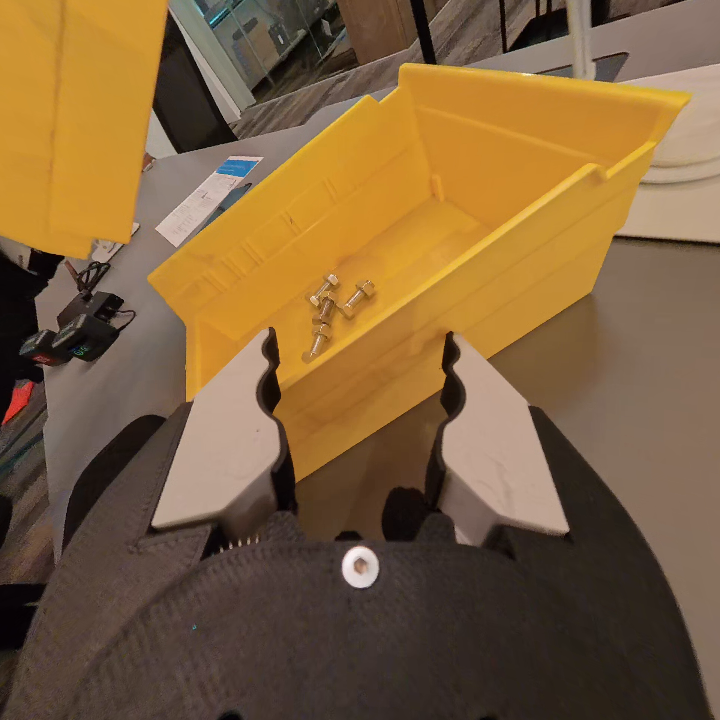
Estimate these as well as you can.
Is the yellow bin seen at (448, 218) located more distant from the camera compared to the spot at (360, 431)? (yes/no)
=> yes
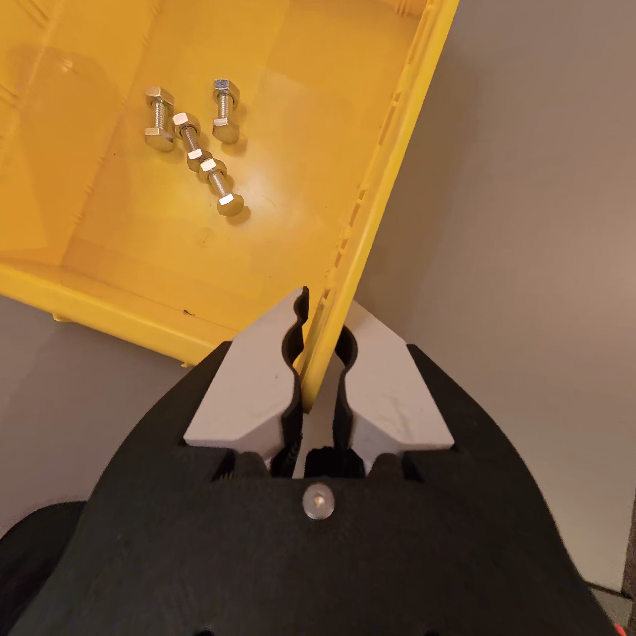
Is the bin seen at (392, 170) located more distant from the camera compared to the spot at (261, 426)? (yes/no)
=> yes
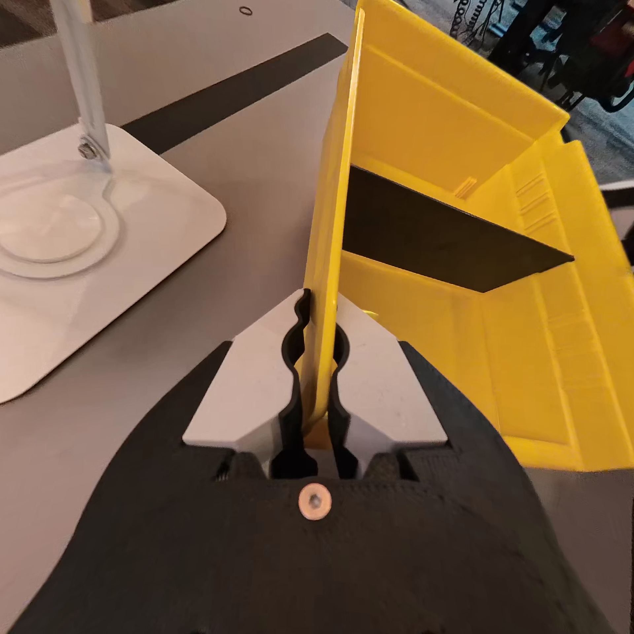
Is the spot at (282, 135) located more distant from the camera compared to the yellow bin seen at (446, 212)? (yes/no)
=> yes
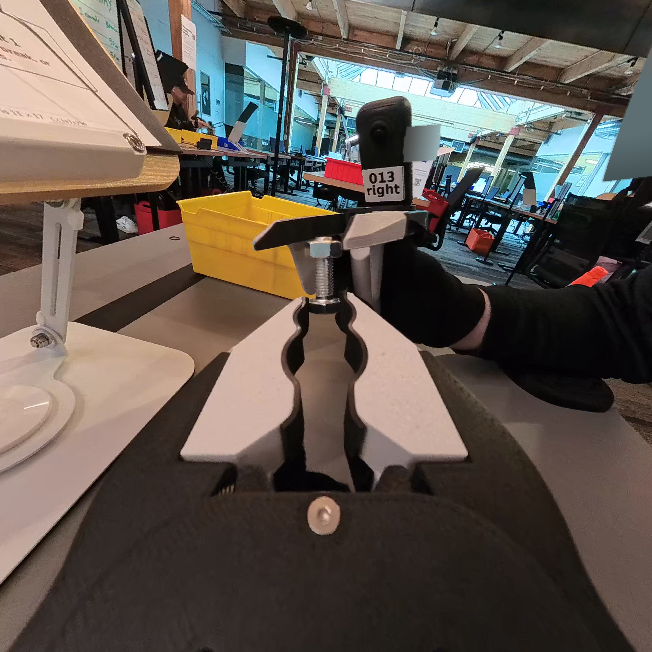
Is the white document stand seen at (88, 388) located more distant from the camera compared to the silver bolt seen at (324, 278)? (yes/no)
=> yes
